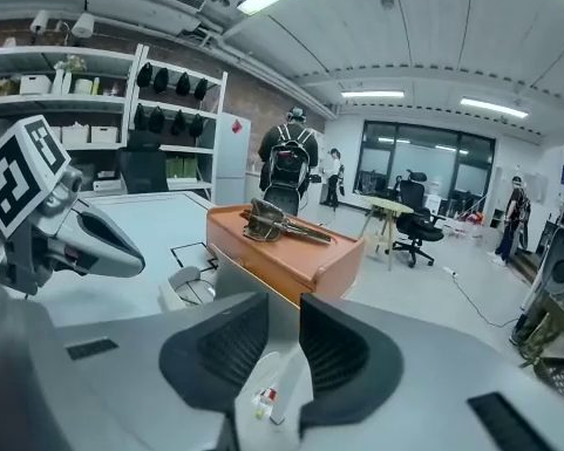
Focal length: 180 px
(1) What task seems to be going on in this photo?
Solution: Unclear; perhaps handling items on a table with grippers
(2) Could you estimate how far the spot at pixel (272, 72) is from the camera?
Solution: 2.34m from the camera.
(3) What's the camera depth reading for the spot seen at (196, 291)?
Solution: Its depth is about 0.22m.
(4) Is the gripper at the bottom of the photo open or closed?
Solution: Slightly open
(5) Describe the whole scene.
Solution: A gripper with black fingertips points over a white table towards an orange-brown box with a dark object lying on top, and another robotic or hand-held device with a black-and-white marker cube is at the left. Behind the table is a bright room with white shelves, office chairs, a small round table and a large window. Several people are standing in the background, one of them wearing a backpack.
